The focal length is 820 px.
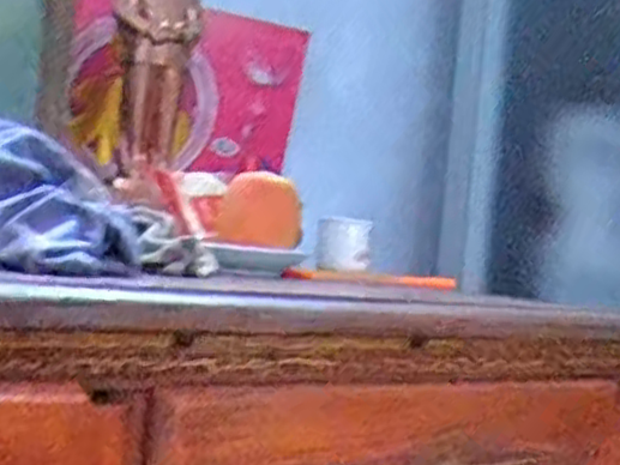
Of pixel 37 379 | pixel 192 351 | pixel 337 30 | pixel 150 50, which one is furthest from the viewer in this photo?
pixel 337 30

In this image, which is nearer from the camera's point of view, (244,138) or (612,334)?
(612,334)

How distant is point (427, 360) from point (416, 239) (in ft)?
2.502

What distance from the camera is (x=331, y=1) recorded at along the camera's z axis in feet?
4.425

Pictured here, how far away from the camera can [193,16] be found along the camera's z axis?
85.5cm

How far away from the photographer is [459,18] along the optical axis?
113.6cm

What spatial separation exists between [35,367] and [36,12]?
0.649 meters

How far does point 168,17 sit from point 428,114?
495 mm

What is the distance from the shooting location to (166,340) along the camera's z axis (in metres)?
0.404

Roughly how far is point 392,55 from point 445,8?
14.1 cm

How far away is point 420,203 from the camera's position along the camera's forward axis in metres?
1.204

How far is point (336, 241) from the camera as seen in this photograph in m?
0.784

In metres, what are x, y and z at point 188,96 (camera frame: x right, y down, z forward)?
(-0.149, -0.169, 1.027)

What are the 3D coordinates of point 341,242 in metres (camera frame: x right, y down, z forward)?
(0.030, 0.010, 0.784)

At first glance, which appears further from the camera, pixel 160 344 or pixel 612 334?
pixel 612 334

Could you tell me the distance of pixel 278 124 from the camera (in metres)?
1.069

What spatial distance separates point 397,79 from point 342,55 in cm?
12.1

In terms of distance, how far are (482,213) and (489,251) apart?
72 mm

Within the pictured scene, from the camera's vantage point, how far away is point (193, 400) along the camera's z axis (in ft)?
1.359

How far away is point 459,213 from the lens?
3.812ft

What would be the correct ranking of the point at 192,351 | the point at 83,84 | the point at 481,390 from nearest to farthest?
the point at 192,351, the point at 481,390, the point at 83,84

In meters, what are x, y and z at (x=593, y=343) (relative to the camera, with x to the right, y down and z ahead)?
(0.187, 0.074, 0.537)

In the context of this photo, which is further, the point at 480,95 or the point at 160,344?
the point at 480,95
